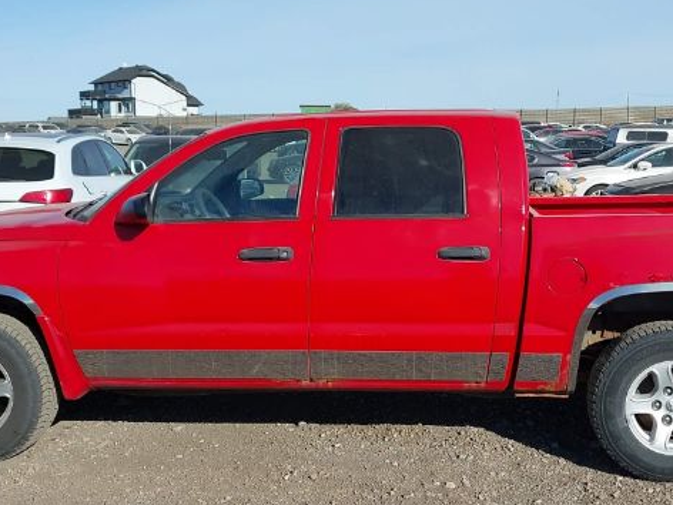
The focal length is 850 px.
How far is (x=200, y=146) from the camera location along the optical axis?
4.50 meters

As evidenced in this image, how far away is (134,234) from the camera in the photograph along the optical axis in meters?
4.42

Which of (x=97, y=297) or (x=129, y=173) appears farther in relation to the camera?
(x=129, y=173)

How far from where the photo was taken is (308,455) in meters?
4.60

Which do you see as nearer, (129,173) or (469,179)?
(469,179)

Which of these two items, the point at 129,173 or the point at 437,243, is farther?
the point at 129,173

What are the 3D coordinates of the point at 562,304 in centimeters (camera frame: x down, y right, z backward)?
(25, 111, -410)

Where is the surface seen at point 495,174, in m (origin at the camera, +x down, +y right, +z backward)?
(-0.39, 0.80, -4.22)

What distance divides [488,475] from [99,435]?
2.25 meters

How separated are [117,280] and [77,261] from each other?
237mm

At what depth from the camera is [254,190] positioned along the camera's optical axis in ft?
14.7

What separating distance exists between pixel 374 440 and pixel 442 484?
2.16ft

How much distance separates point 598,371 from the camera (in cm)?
416

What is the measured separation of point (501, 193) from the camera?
418 centimetres

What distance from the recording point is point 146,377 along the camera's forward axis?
4518mm

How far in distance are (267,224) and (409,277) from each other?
78 centimetres

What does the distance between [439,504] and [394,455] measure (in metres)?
0.59

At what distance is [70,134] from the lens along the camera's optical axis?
955 cm

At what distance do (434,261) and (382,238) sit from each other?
28 cm

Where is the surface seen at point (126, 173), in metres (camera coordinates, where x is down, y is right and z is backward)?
(-0.96, -2.53, -10.37)

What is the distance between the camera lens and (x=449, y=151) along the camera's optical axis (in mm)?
4296
